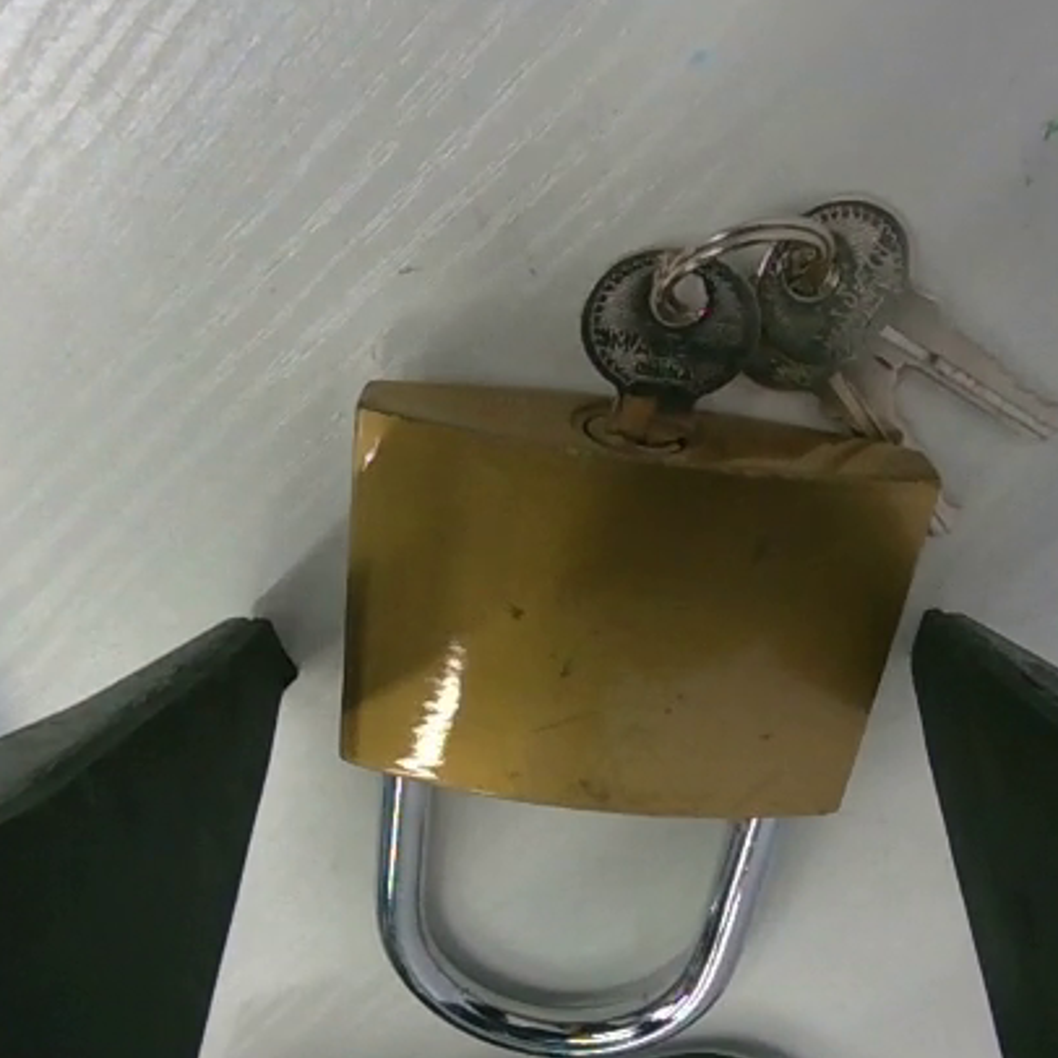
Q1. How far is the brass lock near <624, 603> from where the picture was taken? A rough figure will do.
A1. Close to 13 centimeters.

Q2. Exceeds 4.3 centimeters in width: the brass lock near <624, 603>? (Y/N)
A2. Y

